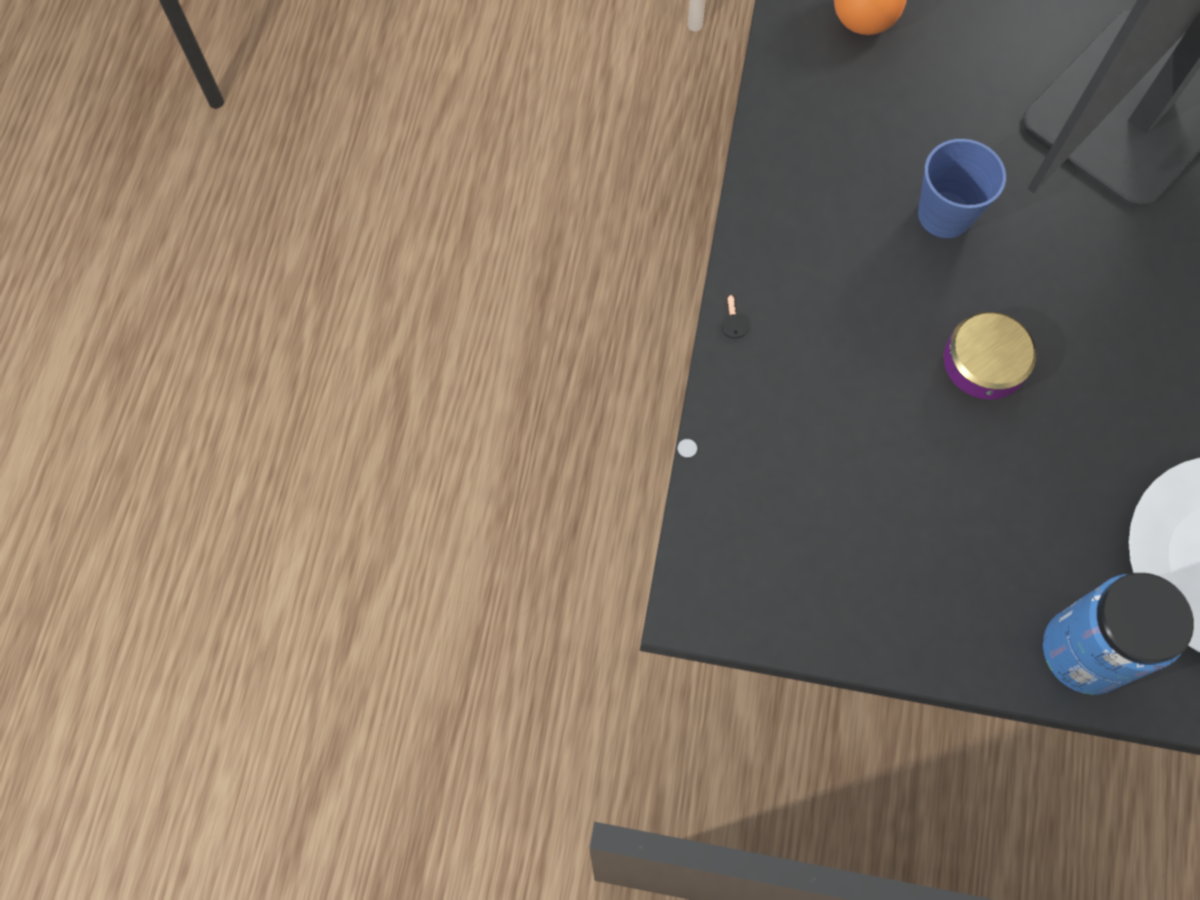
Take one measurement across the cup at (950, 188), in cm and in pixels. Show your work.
Actual span ≈ 9.8 cm
Edges: (920, 221), (988, 148)
Span in pixels = √((988 − 920)² + (221 − 148)²) = 100 px
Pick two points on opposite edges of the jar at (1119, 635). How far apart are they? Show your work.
Actual span ≈ 8.0 cm
Edges: (1097, 587), (1138, 678)
Span in pixels = √((1138 − 1097)² + (678 − 587)²) = 100 px
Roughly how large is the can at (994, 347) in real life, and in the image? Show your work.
Actual span ≈ 9.0 cm
Edges: (965, 392), (1013, 319)
Span in pixels = √((1013 − 965)² + (392 − 319)²) = 87 px
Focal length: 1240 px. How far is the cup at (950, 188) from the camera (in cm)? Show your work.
Depth = focal length × actual span ÷ span in pixels = 1240 × 9.8 ÷ 100 = 121.5 cm
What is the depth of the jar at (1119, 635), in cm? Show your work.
Depth = focal length × actual span ÷ span in pixels = 1240 × 8.0 ÷ 100 = 99.2 cm
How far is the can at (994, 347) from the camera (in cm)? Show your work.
Depth = focal length × actual span ÷ span in pixels = 1240 × 9.0 ÷ 87 = 128.3 cm
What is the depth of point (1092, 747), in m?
1.809
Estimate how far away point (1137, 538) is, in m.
1.173
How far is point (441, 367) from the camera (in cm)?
202.6
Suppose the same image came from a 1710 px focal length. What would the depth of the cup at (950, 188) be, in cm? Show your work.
Depth = focal length × actual span ÷ span in pixels = 1710 × 9.8 ÷ 100 = 167.6 cm
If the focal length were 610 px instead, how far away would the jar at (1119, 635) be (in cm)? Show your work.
Depth = focal length × actual span ÷ span in pixels = 610 × 8.0 ÷ 100 = 48.8 cm
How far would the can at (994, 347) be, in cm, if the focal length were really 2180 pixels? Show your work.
Depth = focal length × actual span ÷ span in pixels = 2180 × 9.0 ÷ 87 = 225.5 cm
